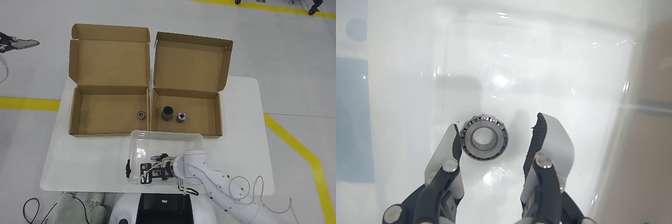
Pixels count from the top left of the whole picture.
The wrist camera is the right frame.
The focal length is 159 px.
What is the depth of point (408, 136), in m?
0.137
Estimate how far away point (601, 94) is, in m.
0.138
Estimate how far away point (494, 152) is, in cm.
13.8
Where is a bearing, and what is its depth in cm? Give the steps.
Pixel: (484, 141)
Opposite edges: (479, 115), (489, 160)
Size in the image = sqrt((489 - 479)^2 + (160 - 115)^2) = 46 px
True size ≈ 4.0 cm
Depth = focal length * true size / size in the image = 159 * 4.0 / 46 = 13.8 cm
